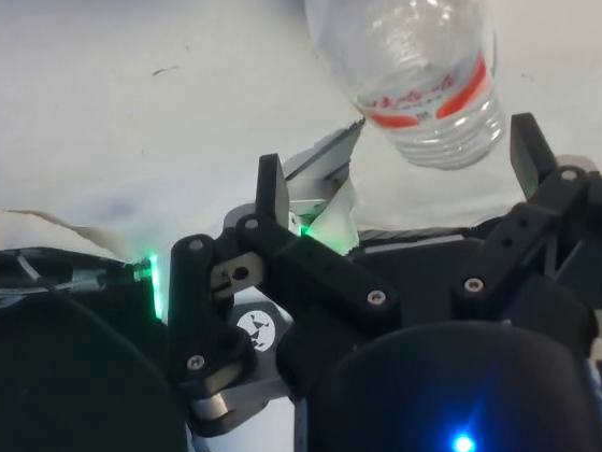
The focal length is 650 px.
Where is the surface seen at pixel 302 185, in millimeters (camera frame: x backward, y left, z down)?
(-598, -1, -37)

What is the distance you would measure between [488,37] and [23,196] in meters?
0.402

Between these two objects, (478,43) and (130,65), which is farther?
(130,65)

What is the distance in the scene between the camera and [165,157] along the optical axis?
1.552 feet

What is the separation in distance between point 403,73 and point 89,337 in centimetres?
69.2

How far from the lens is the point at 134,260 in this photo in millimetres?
610

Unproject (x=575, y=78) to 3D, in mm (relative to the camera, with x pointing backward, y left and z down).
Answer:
(-435, -182, -98)

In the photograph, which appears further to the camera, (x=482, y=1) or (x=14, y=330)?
(x=14, y=330)

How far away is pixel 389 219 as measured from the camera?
82.8cm

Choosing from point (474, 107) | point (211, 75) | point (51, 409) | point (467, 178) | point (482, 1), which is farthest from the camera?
point (51, 409)

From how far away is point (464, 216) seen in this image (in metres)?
0.873

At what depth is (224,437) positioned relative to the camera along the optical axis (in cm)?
56.2

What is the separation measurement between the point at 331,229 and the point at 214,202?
13.9 cm

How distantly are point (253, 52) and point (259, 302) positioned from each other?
0.289 meters

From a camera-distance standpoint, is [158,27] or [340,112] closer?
[158,27]

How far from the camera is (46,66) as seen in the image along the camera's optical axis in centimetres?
31.9

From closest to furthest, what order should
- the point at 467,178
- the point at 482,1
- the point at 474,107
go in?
the point at 482,1 → the point at 474,107 → the point at 467,178

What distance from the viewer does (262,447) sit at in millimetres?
556

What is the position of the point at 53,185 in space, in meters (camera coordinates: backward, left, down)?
(-0.502, 0.187, -0.030)

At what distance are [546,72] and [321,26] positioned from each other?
0.807 ft

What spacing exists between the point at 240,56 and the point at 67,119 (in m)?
0.119

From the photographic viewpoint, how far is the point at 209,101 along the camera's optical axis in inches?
15.15

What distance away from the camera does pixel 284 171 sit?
0.549 m
